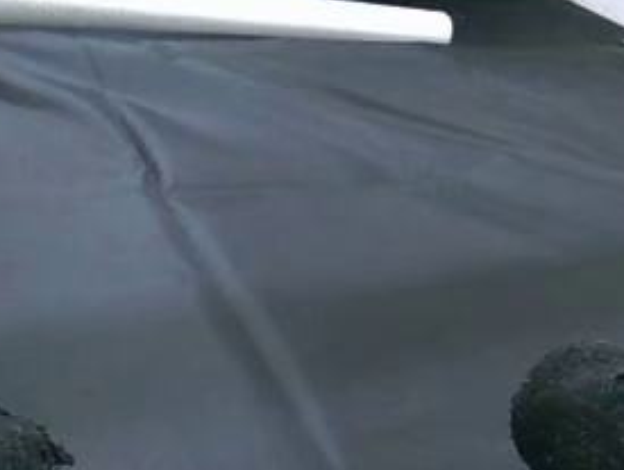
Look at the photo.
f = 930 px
Input: Please report the distance between the lens and the spot at pixel column 225, row 457.
A: 422 millimeters
B: 238 millimeters
C: 1330 millimeters
D: 749 millimeters
Output: B
Input: closer one? the spot at pixel column 130, row 14 / the spot at pixel column 364, row 294
A: the spot at pixel column 130, row 14
B: the spot at pixel column 364, row 294
Output: B
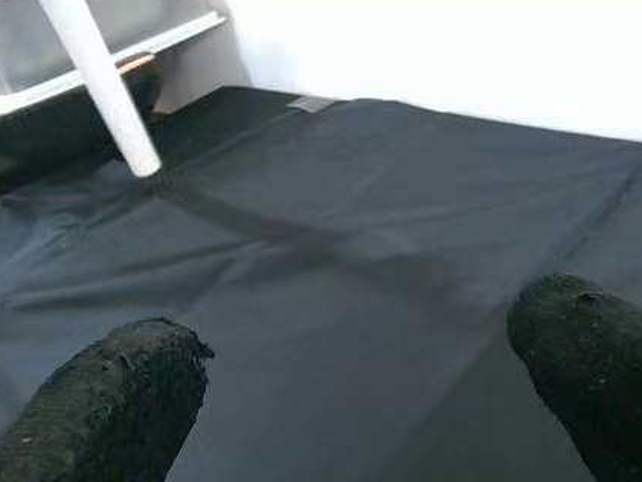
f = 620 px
Input: Please report the distance between the lens and the spot at pixel column 60, row 459.
A: 136 millimeters
B: 62 millimeters
Output: B
Input: closer one? the spot at pixel column 317, row 101 / the spot at pixel column 625, row 398
A: the spot at pixel column 625, row 398
B: the spot at pixel column 317, row 101
Output: A
